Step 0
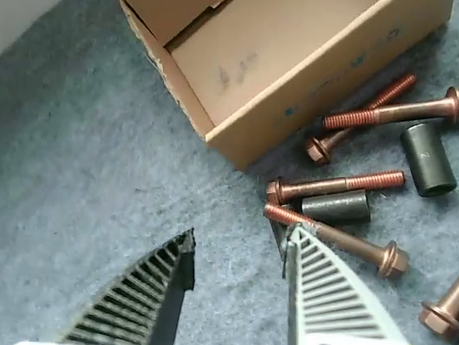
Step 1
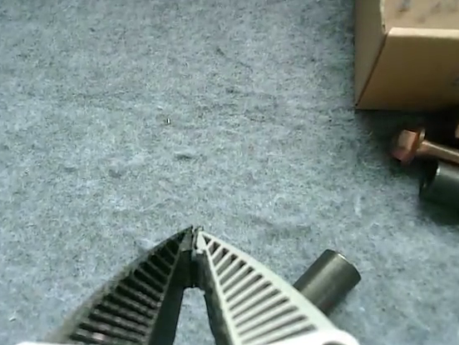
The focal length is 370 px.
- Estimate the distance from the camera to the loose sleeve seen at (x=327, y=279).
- About 5.8 inches.
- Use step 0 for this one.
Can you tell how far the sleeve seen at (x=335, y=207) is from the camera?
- About 8.0 inches.
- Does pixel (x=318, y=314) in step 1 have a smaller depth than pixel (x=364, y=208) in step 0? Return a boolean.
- True
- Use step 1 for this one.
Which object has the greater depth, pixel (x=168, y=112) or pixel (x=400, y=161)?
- Pixel (x=168, y=112).
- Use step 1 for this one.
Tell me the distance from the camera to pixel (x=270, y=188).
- About 7.1 inches.
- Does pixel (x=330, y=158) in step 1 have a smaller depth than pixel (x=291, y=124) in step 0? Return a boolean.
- True
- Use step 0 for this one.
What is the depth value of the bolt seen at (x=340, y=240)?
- About 7.8 inches.
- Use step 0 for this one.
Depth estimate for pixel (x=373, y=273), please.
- About 7.8 inches.
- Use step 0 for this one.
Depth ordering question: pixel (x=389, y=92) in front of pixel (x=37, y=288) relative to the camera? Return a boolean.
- True
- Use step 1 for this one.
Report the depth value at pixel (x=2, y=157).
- About 8.0 inches.
